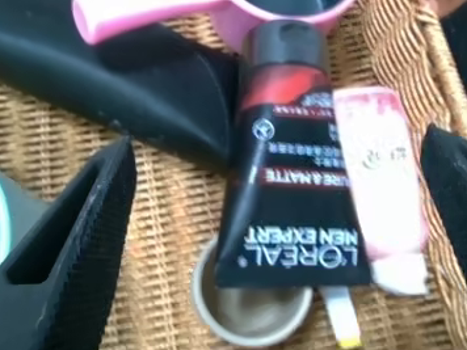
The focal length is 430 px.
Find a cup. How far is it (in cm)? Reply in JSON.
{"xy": [253, 317], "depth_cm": 19.3}
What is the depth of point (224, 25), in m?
0.241
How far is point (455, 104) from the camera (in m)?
0.209
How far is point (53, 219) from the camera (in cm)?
9.2
